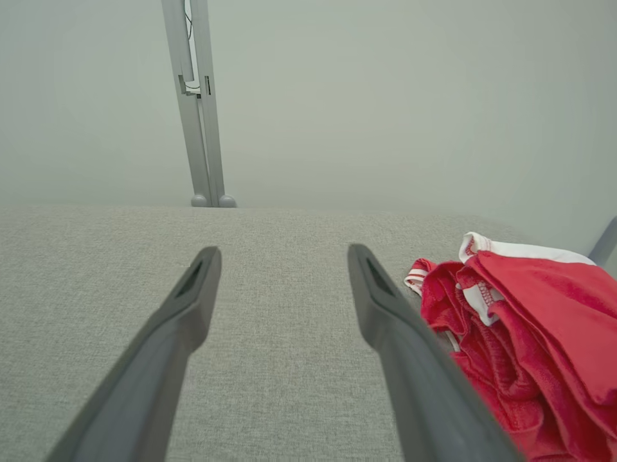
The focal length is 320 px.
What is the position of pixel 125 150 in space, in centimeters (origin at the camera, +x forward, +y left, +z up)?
(67.4, 41.5, 18.4)

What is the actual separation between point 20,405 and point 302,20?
648 mm

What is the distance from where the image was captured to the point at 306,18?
0.56 meters

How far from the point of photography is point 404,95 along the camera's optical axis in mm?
638

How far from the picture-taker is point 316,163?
2.318 feet

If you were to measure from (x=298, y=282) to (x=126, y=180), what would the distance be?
60.6cm

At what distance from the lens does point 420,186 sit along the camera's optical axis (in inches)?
29.28

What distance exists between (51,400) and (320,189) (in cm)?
62.0

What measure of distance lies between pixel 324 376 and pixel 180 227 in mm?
258

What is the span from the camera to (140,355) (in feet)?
0.22

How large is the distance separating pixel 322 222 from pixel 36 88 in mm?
681

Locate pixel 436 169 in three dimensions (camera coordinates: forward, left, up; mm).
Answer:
(724, -278, 134)

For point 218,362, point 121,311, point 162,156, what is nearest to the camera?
point 218,362

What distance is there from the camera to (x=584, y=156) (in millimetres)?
715

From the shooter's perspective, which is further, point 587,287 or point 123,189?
point 123,189

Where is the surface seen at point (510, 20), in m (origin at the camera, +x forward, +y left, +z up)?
(0.573, -0.352, 0.368)

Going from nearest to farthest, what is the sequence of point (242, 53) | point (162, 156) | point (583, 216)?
1. point (242, 53)
2. point (162, 156)
3. point (583, 216)

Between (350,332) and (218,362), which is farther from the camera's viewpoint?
(350,332)

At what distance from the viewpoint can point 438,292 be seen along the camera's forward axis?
11.48 inches

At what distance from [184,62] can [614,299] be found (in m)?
0.69

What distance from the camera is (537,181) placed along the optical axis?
0.74 m

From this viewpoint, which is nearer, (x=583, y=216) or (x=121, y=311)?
(x=121, y=311)

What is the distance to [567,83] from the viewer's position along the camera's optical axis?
2.079ft
